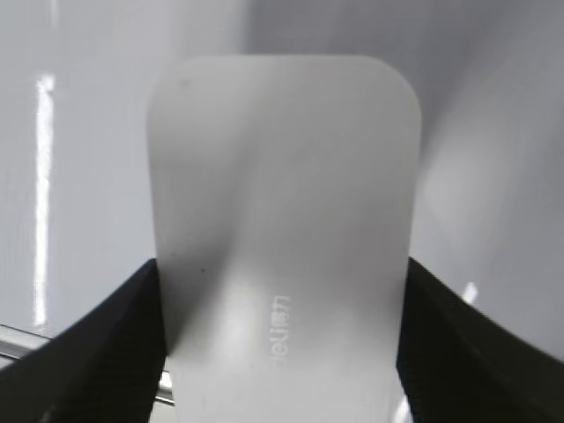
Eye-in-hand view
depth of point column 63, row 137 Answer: About 7.4 in
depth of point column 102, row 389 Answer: About 2.9 in
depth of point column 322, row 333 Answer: About 4.3 in
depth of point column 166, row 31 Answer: About 6.6 in
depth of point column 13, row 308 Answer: About 9.1 in
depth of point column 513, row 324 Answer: About 7.7 in
